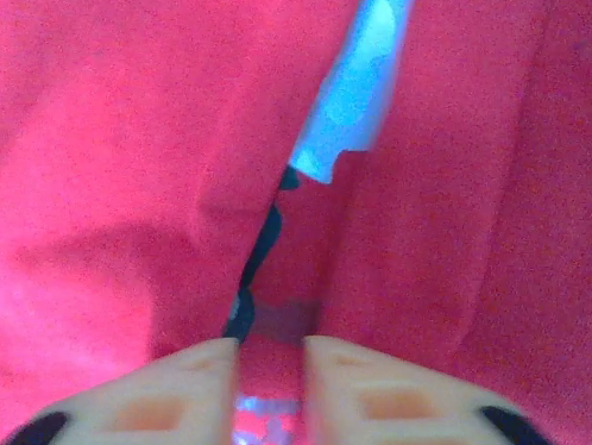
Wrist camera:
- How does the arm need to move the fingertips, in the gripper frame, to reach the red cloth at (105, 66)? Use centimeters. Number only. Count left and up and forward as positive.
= 3.4, 5.3, 2.6
